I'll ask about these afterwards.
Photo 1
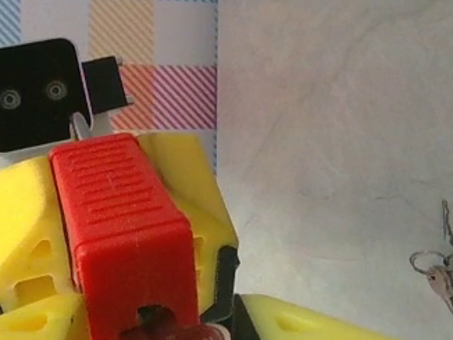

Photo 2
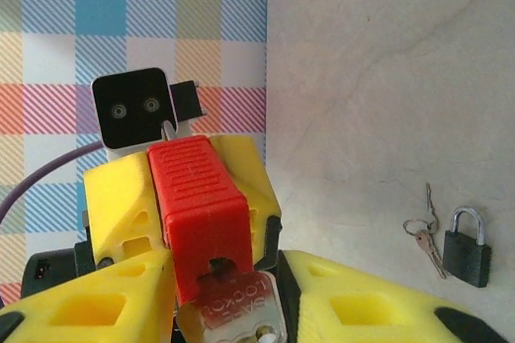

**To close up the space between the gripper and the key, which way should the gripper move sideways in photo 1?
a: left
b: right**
b

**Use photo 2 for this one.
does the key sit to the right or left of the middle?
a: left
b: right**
b

